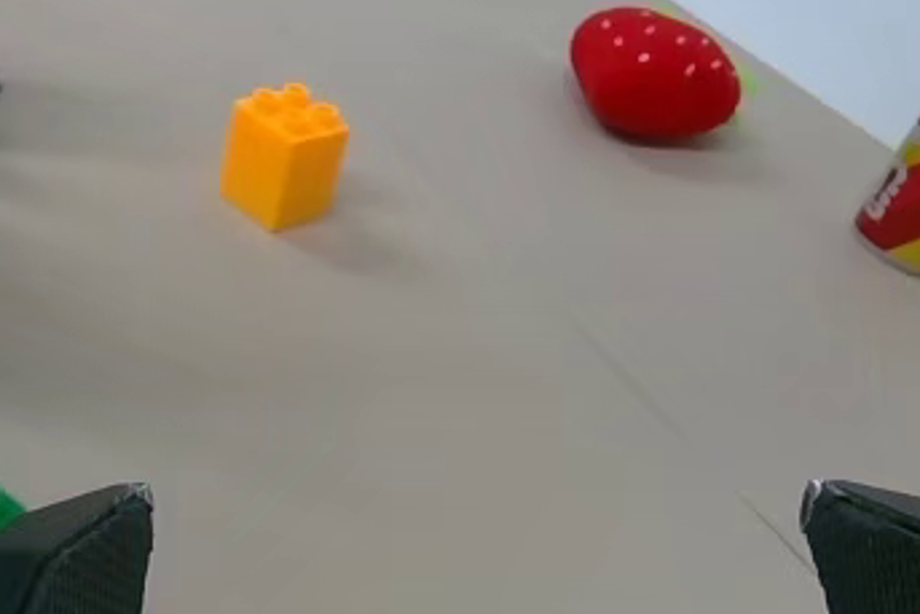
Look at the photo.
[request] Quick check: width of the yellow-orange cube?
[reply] 40 millimeters
